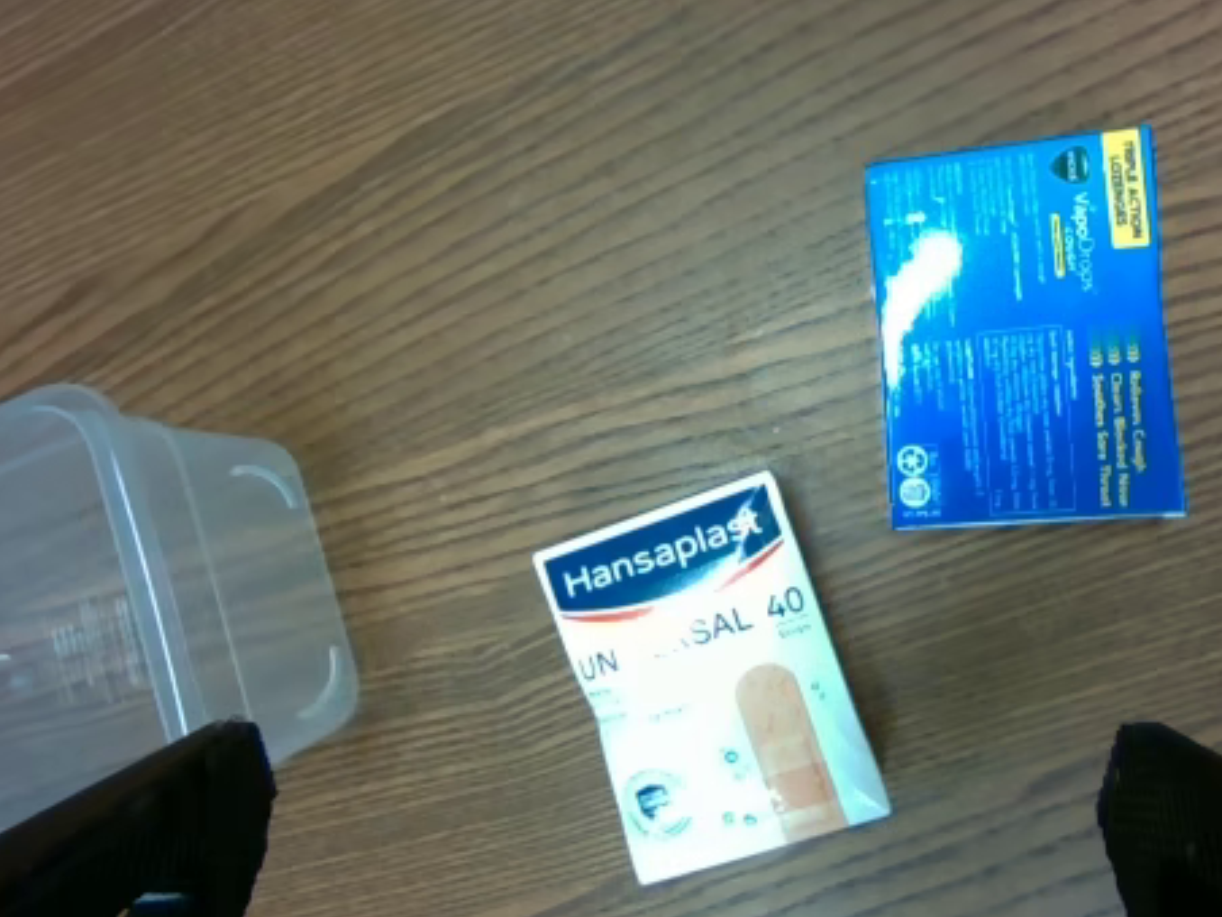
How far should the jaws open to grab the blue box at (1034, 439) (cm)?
7.9 centimetres
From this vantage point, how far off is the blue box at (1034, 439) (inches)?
10.0 inches
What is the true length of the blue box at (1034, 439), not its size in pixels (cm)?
11.1 centimetres
